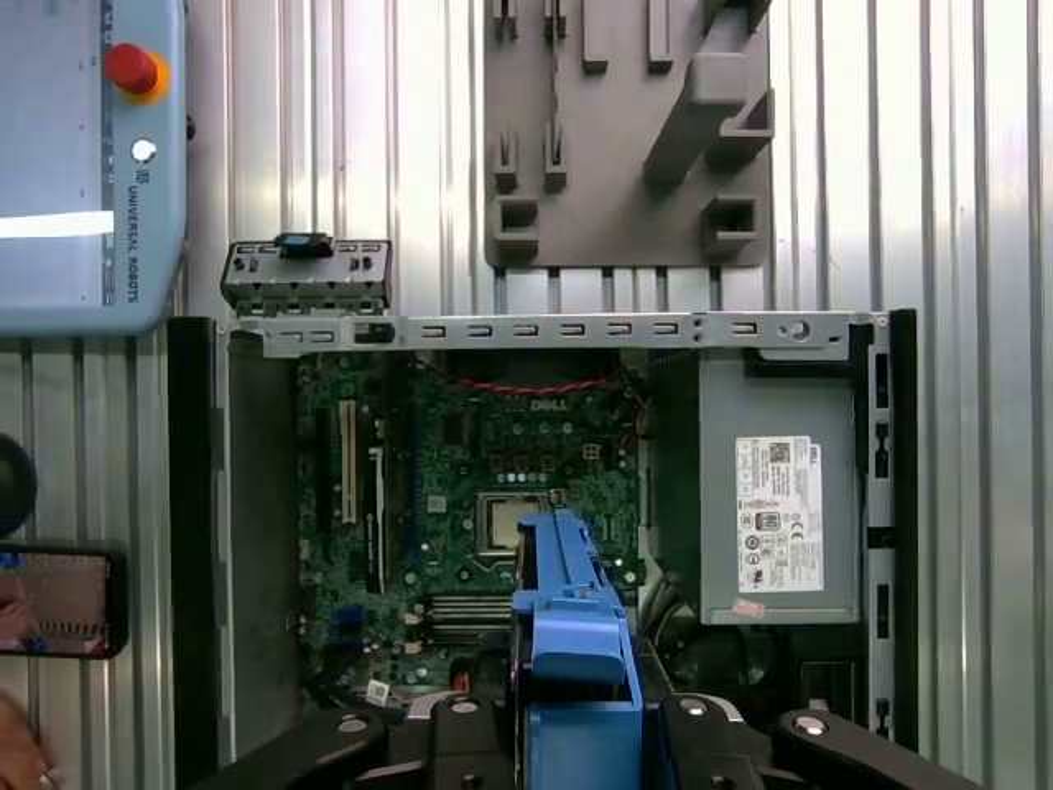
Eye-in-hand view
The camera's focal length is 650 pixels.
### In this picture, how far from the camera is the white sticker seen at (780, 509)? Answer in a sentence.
The white sticker seen at (780, 509) is at a depth of 322 millimeters.

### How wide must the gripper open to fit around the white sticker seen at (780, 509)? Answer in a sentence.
The width of the white sticker seen at (780, 509) is 42 millimeters.

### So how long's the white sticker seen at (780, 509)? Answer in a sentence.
In the real world, the longest dimension of the white sticker seen at (780, 509) is about 77 millimeters.

